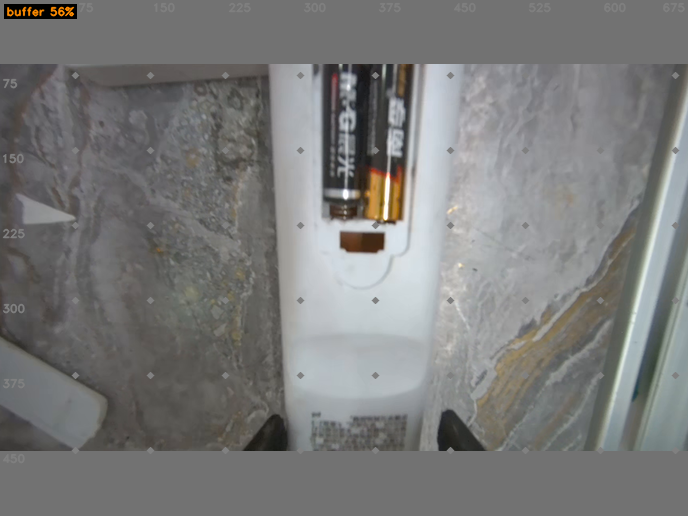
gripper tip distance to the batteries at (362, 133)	88 mm
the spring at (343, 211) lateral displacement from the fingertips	left: 4 mm
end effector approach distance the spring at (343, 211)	8 mm
